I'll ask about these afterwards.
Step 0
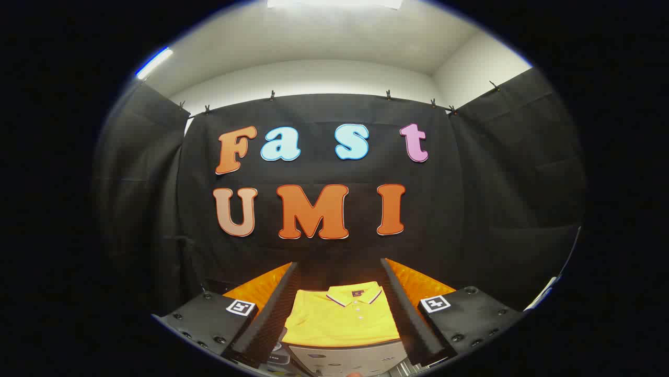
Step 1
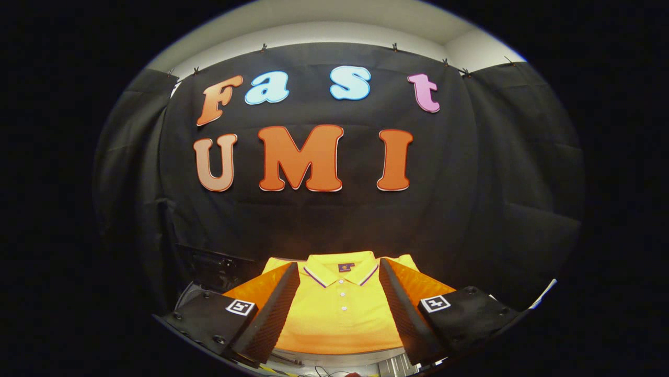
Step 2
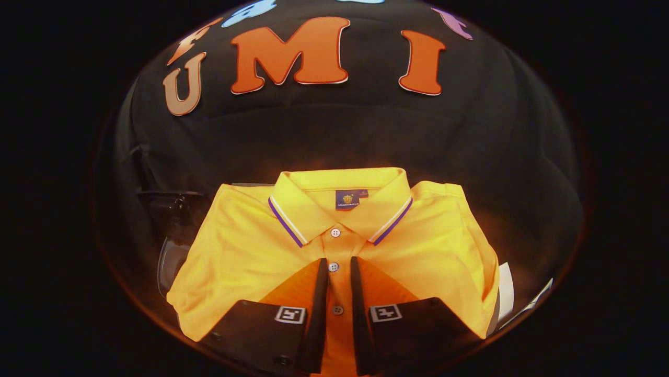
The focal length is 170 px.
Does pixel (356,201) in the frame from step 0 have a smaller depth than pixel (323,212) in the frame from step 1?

no

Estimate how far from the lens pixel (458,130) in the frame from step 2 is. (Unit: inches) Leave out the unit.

20.0

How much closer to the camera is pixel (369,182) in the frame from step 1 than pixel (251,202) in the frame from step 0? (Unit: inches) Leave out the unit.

4.5

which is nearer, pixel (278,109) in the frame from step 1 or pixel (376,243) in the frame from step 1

pixel (278,109) in the frame from step 1

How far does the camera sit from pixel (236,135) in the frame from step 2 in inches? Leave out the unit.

20.9

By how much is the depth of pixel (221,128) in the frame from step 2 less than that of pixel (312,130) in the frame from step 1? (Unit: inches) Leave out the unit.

7.7

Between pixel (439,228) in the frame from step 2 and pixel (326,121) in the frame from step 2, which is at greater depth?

pixel (326,121) in the frame from step 2

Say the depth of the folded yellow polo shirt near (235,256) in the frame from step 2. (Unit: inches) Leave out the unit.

5.7

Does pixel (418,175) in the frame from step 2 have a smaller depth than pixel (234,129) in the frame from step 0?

yes

